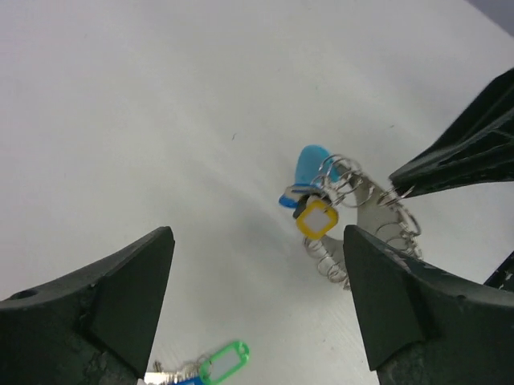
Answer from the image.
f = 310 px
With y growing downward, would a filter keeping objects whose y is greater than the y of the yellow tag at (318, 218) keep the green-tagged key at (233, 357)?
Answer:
Yes.
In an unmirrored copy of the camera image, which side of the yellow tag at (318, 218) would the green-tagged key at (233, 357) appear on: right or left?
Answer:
Left.
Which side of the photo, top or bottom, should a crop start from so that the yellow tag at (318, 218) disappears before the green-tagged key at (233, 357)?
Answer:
Top.
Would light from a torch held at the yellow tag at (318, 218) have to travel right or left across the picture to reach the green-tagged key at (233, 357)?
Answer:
Left.
